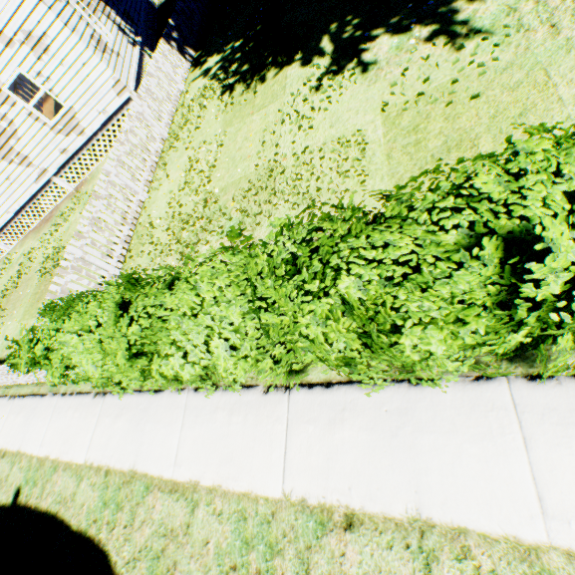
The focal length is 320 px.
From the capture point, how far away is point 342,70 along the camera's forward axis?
638 centimetres

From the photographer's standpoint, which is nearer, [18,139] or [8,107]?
[8,107]

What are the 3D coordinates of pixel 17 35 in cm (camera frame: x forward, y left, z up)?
(941, 821, 766)

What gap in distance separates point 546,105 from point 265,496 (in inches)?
217

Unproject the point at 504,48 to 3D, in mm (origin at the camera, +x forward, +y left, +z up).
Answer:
(4482, -3000, 3314)

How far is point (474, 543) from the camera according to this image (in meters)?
2.50

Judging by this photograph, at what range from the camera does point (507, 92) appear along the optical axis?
416 cm

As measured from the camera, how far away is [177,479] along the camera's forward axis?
4.20 meters

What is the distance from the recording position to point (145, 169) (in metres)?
8.98

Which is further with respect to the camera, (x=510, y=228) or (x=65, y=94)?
(x=65, y=94)

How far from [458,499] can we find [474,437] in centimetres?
51

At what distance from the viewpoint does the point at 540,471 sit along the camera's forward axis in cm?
249

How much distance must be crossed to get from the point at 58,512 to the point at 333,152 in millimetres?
7519

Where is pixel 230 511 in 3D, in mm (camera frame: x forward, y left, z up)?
(3630, 652, -2552)

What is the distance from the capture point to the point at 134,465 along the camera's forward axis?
4.72 meters

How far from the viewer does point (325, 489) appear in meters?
3.22

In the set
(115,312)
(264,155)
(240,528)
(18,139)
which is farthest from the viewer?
(18,139)

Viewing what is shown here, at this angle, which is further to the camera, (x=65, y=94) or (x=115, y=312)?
(x=65, y=94)

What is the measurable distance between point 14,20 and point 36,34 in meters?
0.54

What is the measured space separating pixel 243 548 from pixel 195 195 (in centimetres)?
657

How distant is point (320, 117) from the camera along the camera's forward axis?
240 inches

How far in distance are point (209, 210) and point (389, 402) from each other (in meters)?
5.26

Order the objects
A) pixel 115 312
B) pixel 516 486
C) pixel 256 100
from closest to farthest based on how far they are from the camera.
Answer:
pixel 516 486, pixel 115 312, pixel 256 100
